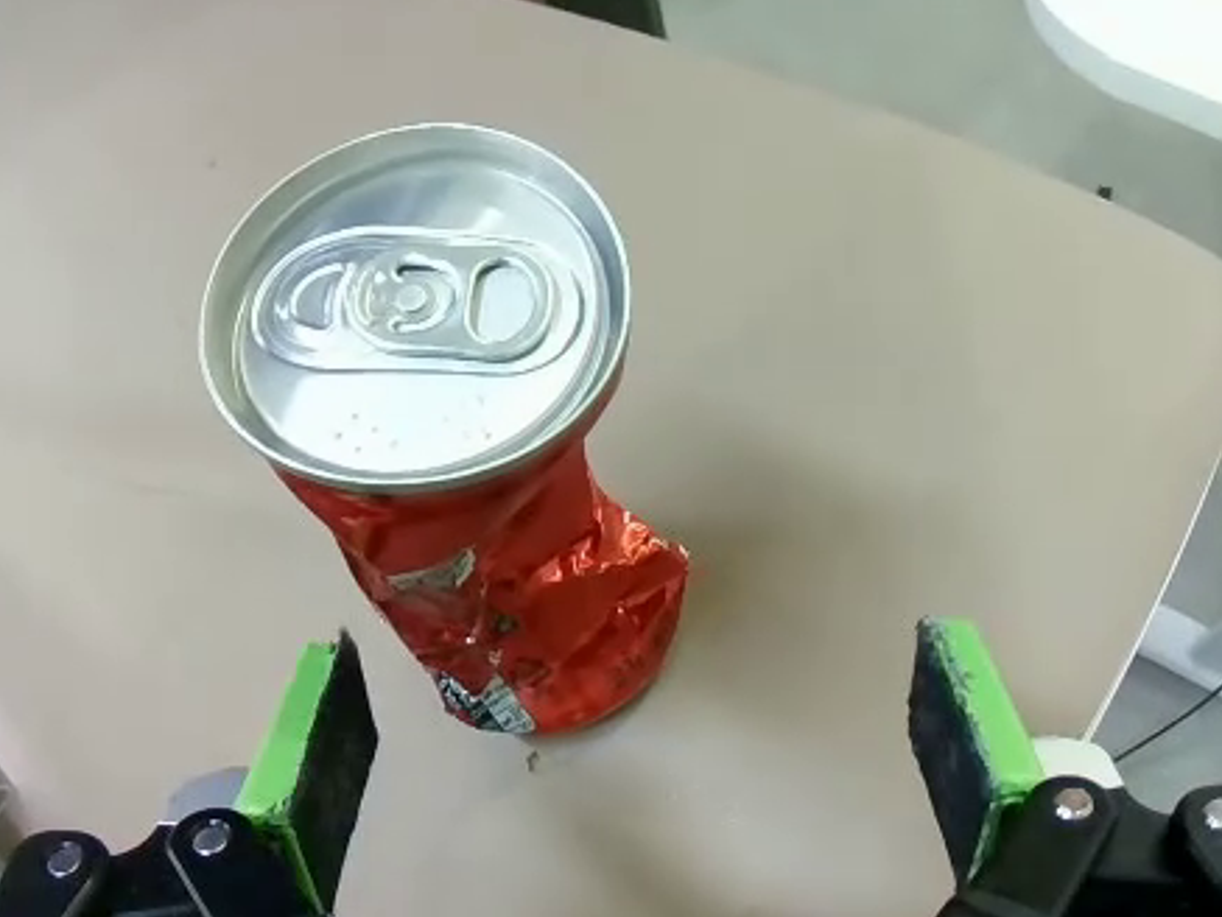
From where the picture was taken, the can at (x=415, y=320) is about 11.5 cm away.
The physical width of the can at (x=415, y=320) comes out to 4.6 cm.
